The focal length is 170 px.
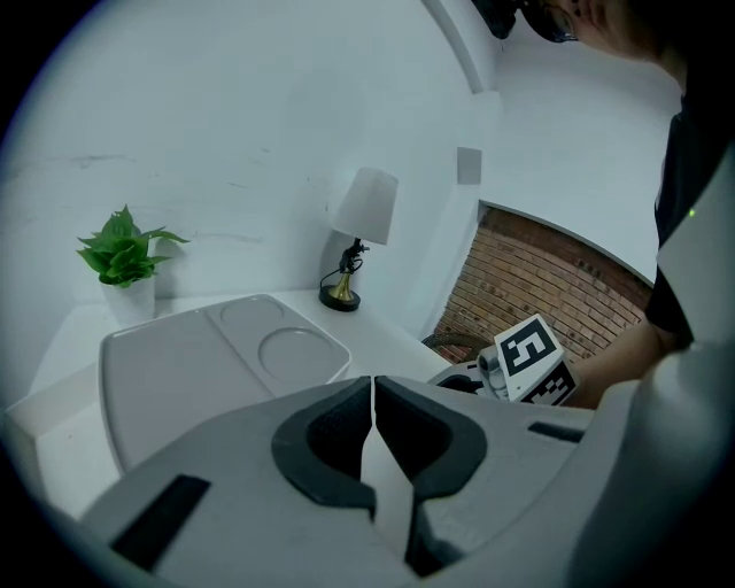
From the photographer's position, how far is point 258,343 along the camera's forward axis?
0.593ft

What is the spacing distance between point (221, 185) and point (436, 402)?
1.559ft

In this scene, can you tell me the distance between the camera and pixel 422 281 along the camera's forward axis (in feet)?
3.772

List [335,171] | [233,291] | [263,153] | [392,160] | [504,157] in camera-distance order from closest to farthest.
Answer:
[263,153], [233,291], [335,171], [392,160], [504,157]

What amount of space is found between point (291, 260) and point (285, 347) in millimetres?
340

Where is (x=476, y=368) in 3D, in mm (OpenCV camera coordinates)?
(144, 101, 202)

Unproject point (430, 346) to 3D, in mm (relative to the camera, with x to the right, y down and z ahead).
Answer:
(375, 324, 1001)

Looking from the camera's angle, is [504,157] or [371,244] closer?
[371,244]

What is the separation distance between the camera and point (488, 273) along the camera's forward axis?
106.3cm

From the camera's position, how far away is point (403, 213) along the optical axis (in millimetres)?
723

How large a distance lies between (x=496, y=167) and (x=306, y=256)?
1216 mm

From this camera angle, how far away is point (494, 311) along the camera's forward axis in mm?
1047

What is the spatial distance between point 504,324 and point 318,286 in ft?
3.941

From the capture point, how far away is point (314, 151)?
14.14 inches

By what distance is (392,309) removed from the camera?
1.062 meters

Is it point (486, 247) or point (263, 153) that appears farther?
point (486, 247)

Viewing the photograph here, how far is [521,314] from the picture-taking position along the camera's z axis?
92.4 centimetres

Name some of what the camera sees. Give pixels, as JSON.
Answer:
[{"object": "tray", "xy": [207, 361]}]
